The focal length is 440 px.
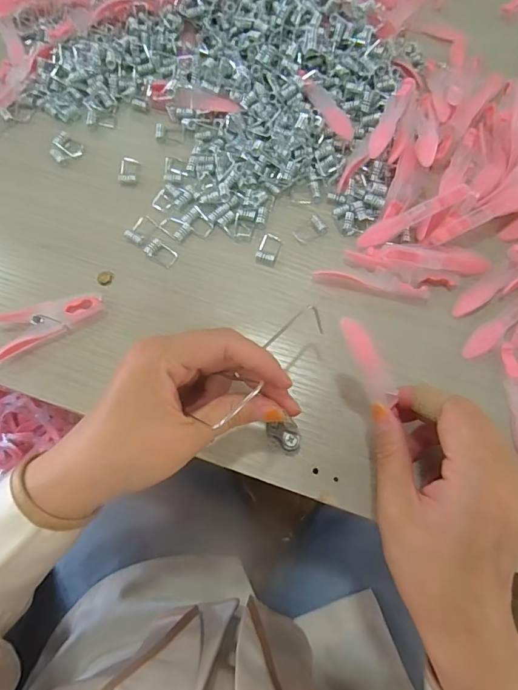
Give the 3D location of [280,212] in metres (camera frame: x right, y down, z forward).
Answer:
(0.016, -0.100, 0.333)

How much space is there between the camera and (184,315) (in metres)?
0.32

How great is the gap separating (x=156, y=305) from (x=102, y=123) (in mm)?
171

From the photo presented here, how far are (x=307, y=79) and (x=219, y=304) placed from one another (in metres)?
0.20

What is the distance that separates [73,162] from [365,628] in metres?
0.47

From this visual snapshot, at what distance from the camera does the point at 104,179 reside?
0.35m

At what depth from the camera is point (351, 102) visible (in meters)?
0.35

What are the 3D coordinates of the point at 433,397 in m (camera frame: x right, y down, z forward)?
(0.091, 0.027, 0.231)

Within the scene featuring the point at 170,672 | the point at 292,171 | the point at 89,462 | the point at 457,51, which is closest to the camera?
the point at 89,462

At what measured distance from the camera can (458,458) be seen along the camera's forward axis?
0.21m

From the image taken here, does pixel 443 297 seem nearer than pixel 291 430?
No

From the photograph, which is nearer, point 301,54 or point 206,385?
point 206,385

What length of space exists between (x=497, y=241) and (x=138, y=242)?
260 mm

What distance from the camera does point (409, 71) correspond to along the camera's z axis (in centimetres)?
36.0

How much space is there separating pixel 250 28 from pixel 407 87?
0.14 meters

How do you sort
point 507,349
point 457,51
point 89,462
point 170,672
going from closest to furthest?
point 89,462 → point 170,672 → point 507,349 → point 457,51

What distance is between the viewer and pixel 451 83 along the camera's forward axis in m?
0.34

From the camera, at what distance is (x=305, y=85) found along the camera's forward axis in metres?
0.35

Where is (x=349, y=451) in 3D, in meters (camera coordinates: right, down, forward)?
(0.057, 0.067, 0.278)

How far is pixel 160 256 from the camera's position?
0.32 m

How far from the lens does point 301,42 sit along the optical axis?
1.172ft

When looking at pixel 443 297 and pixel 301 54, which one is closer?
pixel 443 297

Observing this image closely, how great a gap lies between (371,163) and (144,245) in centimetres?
17.9
